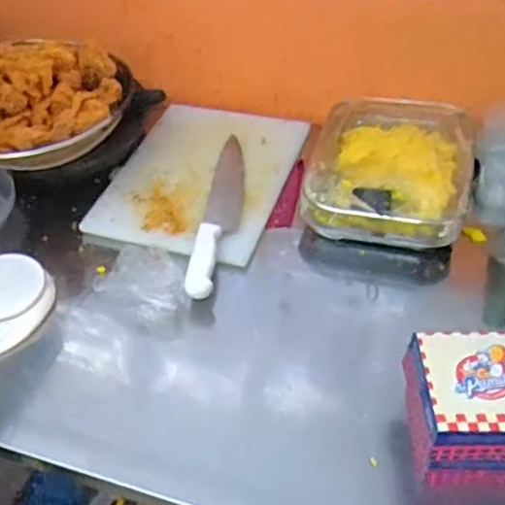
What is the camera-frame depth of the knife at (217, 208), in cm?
89.6
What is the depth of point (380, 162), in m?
0.889
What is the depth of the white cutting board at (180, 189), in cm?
97.2
